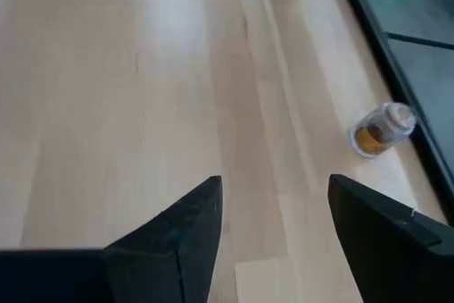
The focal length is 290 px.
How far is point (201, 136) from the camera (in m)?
0.263
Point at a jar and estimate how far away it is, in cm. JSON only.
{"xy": [386, 125], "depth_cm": 28.4}
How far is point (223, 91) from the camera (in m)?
0.297
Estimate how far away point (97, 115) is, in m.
0.242
